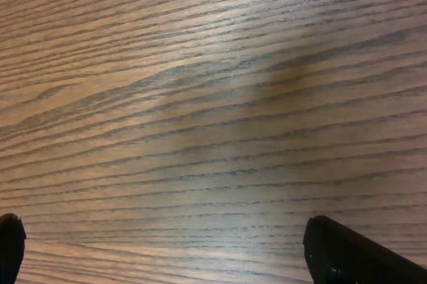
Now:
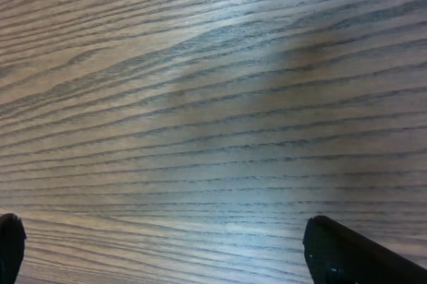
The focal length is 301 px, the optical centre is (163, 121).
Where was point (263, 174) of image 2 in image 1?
[219, 201]
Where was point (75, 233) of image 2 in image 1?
[46, 261]
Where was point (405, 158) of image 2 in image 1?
[341, 184]
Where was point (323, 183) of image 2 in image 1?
[273, 208]
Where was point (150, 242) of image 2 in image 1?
[118, 267]
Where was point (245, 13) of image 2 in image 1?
[195, 55]
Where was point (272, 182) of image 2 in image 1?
[227, 208]
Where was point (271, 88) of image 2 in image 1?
[221, 121]
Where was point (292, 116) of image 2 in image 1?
[241, 147]
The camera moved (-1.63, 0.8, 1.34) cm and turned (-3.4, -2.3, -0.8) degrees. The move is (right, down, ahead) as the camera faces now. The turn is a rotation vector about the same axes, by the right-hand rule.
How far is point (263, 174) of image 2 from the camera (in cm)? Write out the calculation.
Same point in image 1: (219, 201)
Lens distortion: small
Without the rotation = (219, 201) rotated by (3.4, 2.3, 0.8) degrees = (230, 184)
Parallax in x = 230 − 263 = -33 px
Pixels from centre = 230 − 163 = 67 px
Depth = (focal length × move right − pixels from centre × move ahead) / parallax = (301 × (-1.63) − 67 × 1.34) / (-33) = (-490.63 − 89.78) / (-33) = -580.41 / (-33) = 17.6 cm
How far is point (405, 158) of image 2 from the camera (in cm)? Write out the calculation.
Same point in image 1: (341, 184)
Lens distortion: small
Without the rotation = (341, 184) rotated by (3.4, 2.3, 0.8) degrees = (355, 169)
Parallax in x = 355 − 405 = -50 px
Pixels from centre = 355 − 163 = 192 px
Depth = (focal length × move right − pixels from centre × move ahead) / parallax = (301 × (-1.63) − 192 × 1.34) / (-50) = (-490.63 − 257.28) / (-50) = -747.91 / (-50) = 15.0 cm
